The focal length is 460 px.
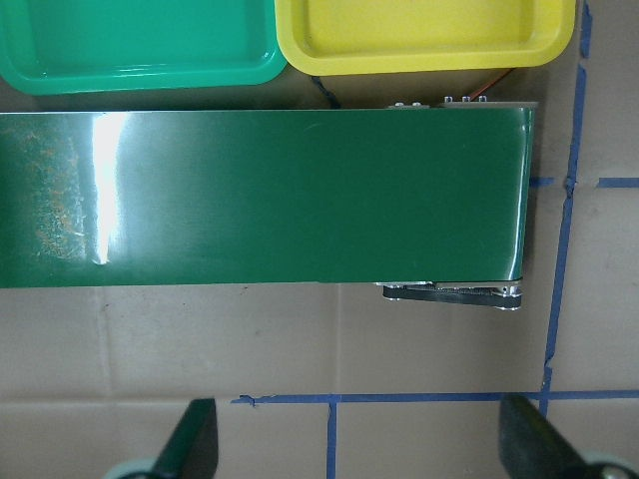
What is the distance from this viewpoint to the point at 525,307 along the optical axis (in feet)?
1.618

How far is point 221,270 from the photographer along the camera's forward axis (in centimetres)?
40.2

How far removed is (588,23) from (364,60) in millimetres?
218

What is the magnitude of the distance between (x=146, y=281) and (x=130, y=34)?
22.7 cm

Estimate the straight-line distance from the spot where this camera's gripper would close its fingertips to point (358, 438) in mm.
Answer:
402

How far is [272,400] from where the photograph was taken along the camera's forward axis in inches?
20.11

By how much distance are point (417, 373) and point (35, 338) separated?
0.413 metres

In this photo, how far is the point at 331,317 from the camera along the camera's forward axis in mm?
491

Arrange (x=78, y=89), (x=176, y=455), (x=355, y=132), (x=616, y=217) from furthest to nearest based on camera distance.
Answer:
(x=616, y=217), (x=78, y=89), (x=355, y=132), (x=176, y=455)

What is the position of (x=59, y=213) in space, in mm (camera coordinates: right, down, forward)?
(-224, -20, 388)

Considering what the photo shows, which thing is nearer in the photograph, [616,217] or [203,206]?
[203,206]

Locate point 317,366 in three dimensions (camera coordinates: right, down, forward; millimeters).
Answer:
(-9, 142, 503)

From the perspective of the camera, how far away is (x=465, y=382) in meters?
0.511

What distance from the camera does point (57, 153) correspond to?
14.81 inches

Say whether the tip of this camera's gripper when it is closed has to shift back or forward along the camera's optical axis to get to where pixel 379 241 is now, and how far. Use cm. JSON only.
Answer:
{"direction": "forward", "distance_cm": 24.0}

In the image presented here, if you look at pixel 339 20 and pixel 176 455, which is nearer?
pixel 176 455

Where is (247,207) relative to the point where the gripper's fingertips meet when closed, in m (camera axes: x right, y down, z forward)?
(-0.077, -0.085, 0.231)

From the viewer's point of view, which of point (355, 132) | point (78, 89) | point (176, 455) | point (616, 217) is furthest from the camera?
point (616, 217)

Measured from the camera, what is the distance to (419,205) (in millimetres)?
394

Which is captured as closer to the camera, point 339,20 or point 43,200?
point 43,200

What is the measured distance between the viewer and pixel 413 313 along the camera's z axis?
492 mm

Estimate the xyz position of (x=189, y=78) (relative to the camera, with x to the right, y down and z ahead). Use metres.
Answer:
(-0.120, -0.140, 0.408)

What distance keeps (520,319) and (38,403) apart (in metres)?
0.536

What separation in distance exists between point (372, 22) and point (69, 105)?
0.968 ft

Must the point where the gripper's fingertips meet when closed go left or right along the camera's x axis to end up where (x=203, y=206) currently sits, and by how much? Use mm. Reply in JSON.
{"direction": "left", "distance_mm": 114}

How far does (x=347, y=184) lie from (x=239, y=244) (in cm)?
10.7

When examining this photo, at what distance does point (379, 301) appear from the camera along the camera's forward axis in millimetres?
488
